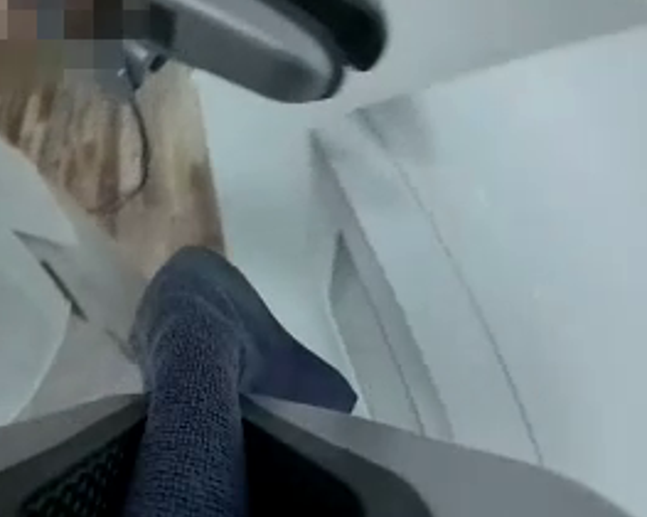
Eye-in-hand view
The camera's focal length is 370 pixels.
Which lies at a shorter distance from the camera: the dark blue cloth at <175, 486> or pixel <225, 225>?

dark blue cloth at <175, 486>

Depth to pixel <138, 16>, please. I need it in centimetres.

10.1

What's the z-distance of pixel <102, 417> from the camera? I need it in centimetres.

7.9

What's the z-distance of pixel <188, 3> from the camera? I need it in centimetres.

9.7

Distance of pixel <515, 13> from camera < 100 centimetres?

yes

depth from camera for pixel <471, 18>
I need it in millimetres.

605

